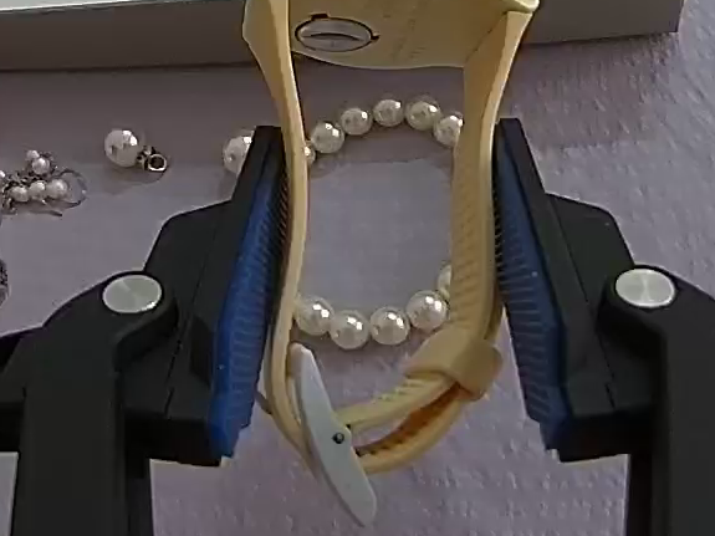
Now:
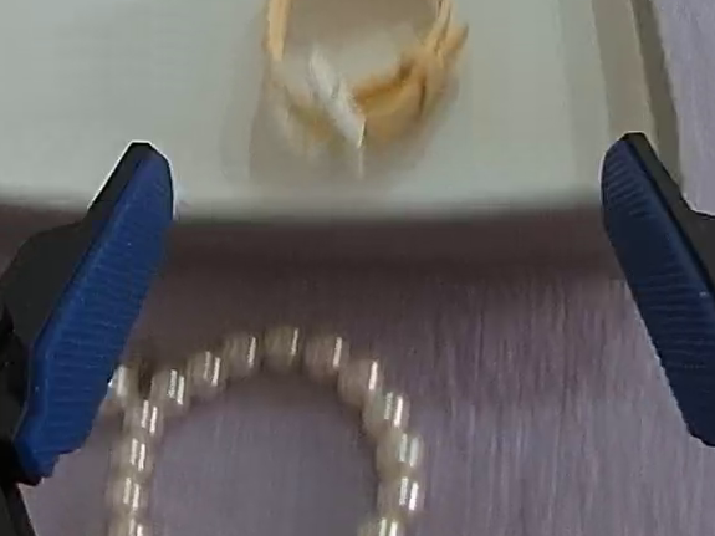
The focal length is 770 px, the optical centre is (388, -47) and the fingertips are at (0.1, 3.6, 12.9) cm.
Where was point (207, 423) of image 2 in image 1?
[325, 175]
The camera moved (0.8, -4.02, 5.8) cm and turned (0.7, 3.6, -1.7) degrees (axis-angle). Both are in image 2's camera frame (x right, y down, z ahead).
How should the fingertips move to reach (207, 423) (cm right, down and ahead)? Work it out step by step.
In image 1: (325, 175)
Lens distortion: too large to triangulate
Estimated depth ≈ 14.2 cm
Right of the camera ≈ -4.0 cm
Down from the camera ≈ 10.3 cm
Offset = (right, down, depth) - fingertips = (-4.0, 10.3, 14.2) - (0.1, 3.6, 12.9) = (-4.1, 6.7, 1.3) cm
Would closing now pinch that exact spot? no
